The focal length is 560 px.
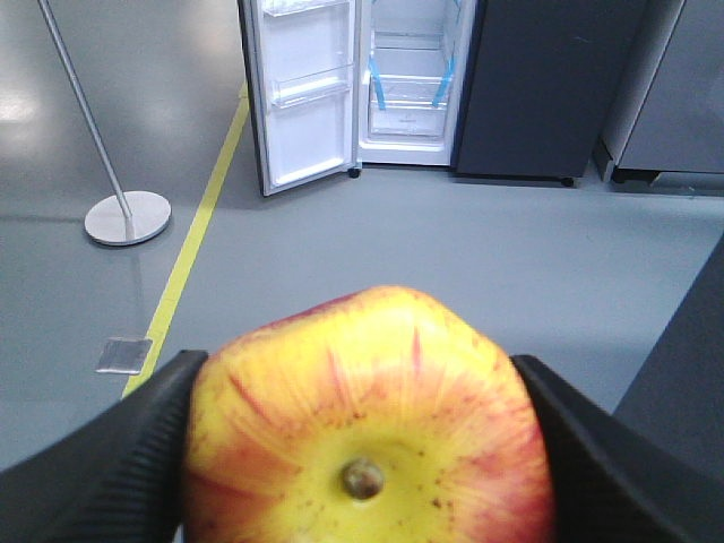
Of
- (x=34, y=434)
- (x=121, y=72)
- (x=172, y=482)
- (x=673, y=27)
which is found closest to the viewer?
(x=172, y=482)

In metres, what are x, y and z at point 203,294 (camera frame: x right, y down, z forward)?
(-0.466, 0.122, 1.658)

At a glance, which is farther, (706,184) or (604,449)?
(706,184)

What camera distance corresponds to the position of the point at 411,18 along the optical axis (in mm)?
2225

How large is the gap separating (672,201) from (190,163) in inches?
71.19

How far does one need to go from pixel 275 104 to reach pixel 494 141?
0.797 metres

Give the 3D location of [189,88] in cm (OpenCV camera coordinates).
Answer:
(-80.2, -77.7, 263.6)

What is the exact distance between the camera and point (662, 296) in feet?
5.560

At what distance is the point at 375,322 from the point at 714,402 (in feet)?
2.245

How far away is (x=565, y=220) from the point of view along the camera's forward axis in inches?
77.16

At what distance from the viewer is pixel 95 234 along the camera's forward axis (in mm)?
1806

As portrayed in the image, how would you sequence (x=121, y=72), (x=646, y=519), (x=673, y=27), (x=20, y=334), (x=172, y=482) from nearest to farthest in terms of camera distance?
(x=646, y=519), (x=172, y=482), (x=20, y=334), (x=673, y=27), (x=121, y=72)

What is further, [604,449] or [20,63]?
[20,63]

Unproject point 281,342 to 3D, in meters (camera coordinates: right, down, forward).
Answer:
(-0.014, 0.015, 0.095)

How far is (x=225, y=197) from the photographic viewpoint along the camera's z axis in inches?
79.42

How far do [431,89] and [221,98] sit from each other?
1.062 m

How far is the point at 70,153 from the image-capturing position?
7.273ft

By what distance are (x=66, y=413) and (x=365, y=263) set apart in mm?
910

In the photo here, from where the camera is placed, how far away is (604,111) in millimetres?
1909

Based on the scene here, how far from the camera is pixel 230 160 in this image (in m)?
2.196

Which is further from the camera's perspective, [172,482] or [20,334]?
[20,334]

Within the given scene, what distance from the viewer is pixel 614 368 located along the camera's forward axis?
1497 millimetres

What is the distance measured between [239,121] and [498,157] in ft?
3.663
